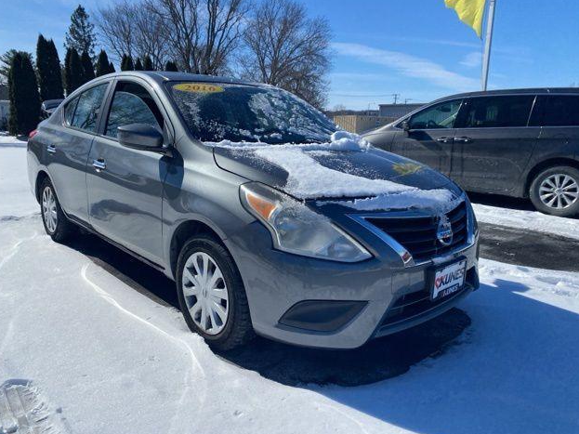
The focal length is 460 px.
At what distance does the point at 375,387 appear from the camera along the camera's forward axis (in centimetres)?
235

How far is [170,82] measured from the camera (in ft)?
10.9

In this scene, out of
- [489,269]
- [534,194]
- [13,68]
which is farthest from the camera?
[13,68]

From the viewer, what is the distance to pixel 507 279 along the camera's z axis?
3849mm

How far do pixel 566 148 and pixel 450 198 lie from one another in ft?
13.9

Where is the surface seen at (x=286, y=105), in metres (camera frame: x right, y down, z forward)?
(-0.02, -0.93, 3.84)

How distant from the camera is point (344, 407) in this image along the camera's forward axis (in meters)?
2.19

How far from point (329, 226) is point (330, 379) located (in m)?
0.84

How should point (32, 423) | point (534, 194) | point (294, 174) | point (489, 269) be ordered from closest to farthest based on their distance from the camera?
point (32, 423) < point (294, 174) < point (489, 269) < point (534, 194)

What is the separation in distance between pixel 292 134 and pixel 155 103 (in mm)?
995

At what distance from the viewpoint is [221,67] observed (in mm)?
39753

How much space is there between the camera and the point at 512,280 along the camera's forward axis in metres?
3.83

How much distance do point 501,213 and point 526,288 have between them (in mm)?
2954

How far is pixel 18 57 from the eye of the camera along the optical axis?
24.8 metres

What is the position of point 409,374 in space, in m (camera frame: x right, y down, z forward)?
(0.65, 0.85, 2.47)

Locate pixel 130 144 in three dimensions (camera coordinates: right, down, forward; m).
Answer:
(-1.01, -0.46, 2.91)

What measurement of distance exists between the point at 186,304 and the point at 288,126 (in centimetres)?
154

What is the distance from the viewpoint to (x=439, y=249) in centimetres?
250

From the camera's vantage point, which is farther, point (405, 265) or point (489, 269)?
point (489, 269)

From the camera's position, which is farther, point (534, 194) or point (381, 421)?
point (534, 194)

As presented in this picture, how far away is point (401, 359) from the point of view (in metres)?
2.63

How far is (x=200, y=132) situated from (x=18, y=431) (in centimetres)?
186
